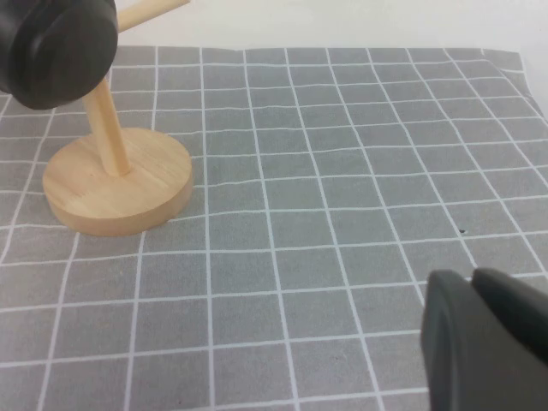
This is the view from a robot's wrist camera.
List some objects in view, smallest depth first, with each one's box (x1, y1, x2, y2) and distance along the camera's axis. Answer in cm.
1. black mug: [0, 0, 118, 110]; 24.5 cm
2. wooden mug stand: [43, 0, 193, 236]; 41.1 cm

